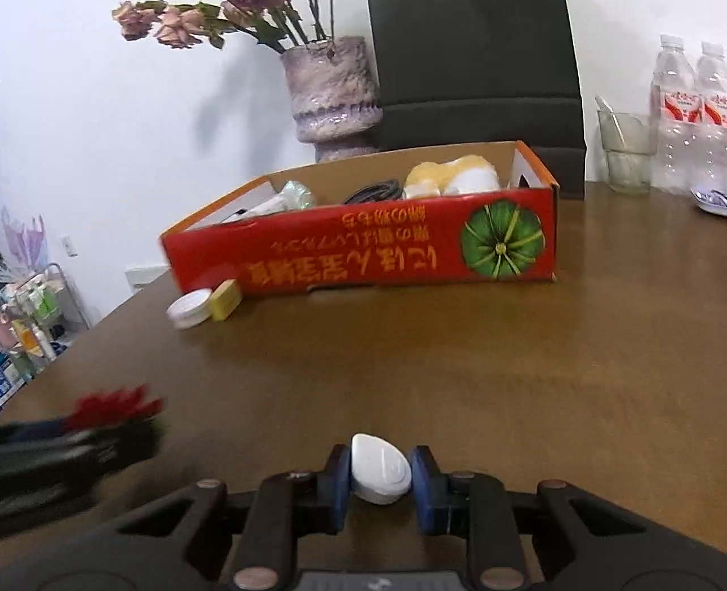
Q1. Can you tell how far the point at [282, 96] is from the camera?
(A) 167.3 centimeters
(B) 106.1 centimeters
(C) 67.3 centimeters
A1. C

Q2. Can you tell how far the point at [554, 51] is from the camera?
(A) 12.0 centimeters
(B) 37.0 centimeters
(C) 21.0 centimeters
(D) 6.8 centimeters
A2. B

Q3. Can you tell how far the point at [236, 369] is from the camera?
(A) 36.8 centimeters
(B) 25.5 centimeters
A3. B

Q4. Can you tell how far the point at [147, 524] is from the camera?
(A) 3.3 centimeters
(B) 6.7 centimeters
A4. B

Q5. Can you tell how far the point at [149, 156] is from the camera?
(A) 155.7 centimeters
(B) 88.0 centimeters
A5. B

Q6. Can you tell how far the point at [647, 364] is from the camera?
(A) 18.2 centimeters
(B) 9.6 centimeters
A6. A

